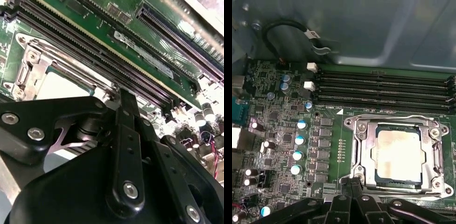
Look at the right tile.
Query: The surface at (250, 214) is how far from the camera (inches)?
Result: Approximately 6.2 in.
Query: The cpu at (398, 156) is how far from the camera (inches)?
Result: Approximately 6.6 in.
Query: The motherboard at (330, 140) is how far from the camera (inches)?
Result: Approximately 6.9 in.
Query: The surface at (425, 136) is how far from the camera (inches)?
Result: Approximately 6.9 in.
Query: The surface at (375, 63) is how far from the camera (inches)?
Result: Approximately 7.9 in.
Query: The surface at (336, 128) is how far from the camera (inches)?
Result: Approximately 7.1 in.
